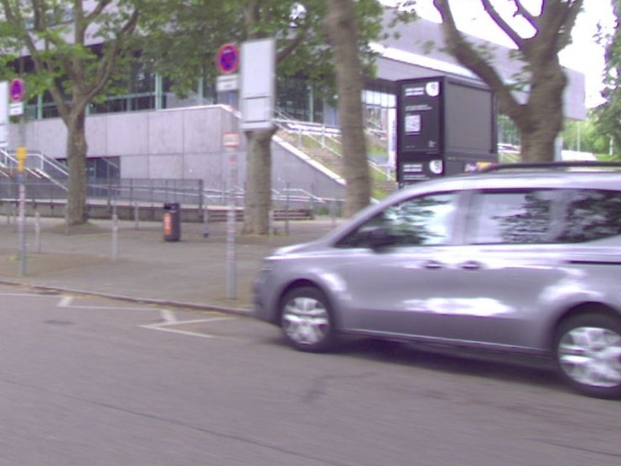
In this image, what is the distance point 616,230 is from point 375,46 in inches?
838

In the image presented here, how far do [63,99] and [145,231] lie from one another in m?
5.19

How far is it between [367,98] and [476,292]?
17.5ft

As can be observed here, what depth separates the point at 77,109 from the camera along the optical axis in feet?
86.0

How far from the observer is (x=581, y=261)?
23.1 ft

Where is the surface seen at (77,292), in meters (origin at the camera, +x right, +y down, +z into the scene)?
(-3.70, 0.94, 12.99)

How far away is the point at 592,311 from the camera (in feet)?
22.9

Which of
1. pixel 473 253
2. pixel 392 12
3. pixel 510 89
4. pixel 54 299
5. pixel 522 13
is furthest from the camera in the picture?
pixel 392 12

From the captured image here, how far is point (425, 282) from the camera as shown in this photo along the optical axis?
7.74m

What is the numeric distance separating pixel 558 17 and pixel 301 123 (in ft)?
25.5

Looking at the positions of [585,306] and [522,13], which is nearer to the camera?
[585,306]

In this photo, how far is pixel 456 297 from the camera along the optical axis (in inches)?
298

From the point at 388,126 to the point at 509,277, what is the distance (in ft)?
165

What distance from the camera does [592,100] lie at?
57.6 m

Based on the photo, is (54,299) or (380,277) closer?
(380,277)

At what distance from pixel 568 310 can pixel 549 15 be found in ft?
38.8

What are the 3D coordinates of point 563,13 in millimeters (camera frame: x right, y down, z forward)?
(4875, -4188, 16944)

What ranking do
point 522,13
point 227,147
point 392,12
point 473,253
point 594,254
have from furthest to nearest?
point 227,147 → point 392,12 → point 522,13 → point 473,253 → point 594,254

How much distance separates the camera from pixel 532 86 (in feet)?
59.0

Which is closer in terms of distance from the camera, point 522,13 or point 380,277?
point 380,277

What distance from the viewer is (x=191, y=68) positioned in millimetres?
26483

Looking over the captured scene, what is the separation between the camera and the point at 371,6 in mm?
23430

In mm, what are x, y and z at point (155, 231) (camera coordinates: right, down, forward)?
(-4946, -17, 26169)
